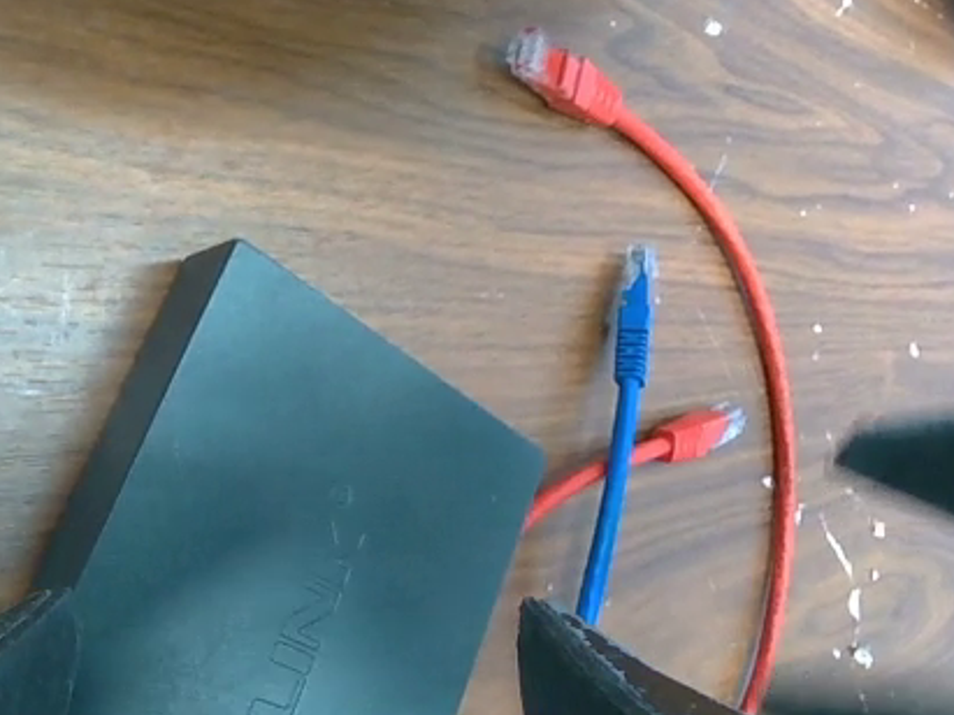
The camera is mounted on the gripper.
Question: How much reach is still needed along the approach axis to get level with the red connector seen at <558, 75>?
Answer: 167 mm

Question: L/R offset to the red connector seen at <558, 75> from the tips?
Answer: 69 mm to the right

